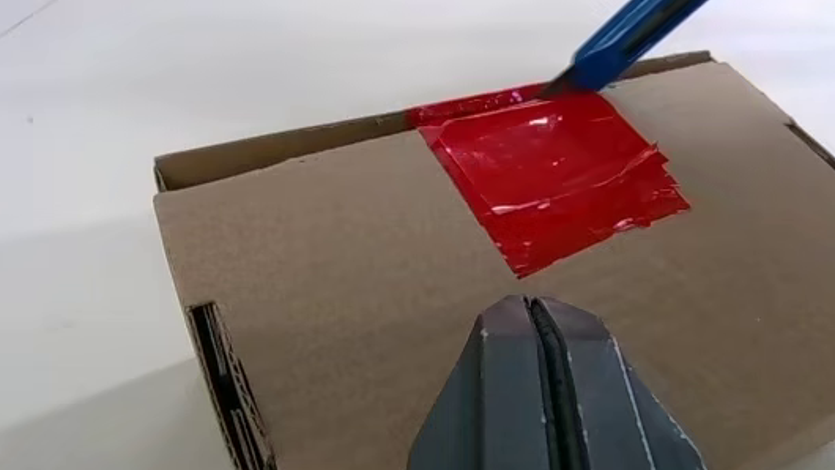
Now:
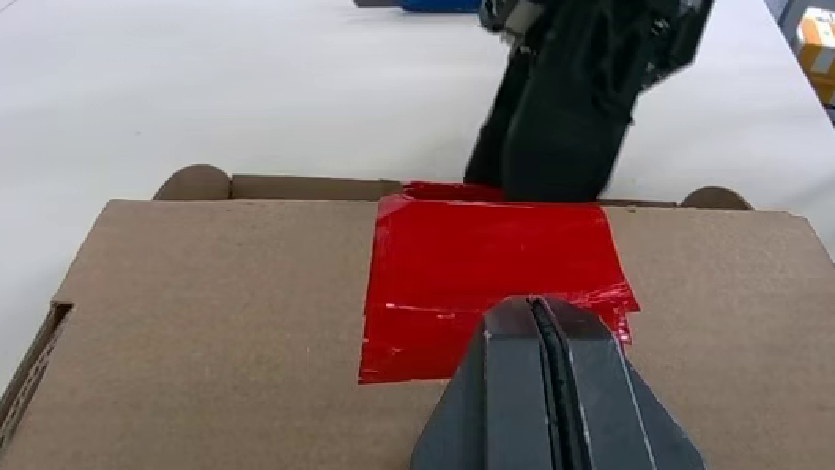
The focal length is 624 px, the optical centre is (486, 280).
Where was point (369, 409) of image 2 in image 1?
hidden
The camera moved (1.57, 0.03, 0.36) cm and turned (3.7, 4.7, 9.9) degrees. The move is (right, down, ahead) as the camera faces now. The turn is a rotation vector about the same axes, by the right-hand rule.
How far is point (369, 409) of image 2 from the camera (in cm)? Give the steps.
Same point in image 1: hidden, so can't triangulate
Depth ≈ 9.7 cm
